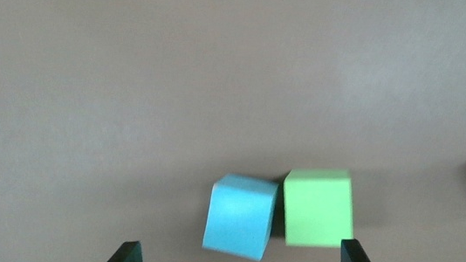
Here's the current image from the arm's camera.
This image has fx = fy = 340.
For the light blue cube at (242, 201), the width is 61 millimeters.
